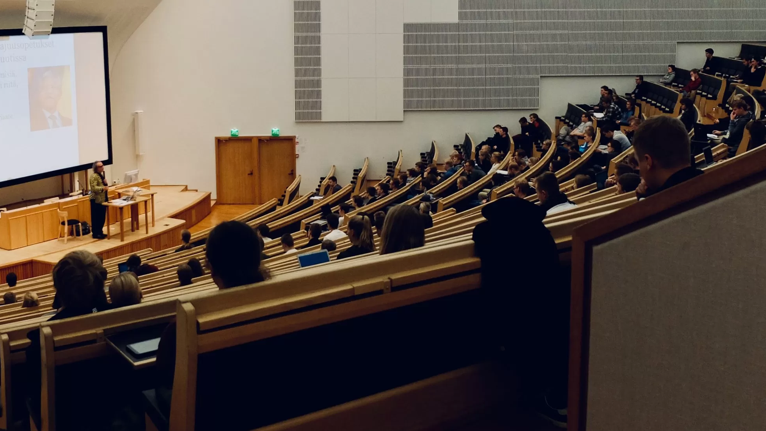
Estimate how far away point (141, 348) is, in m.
2.672
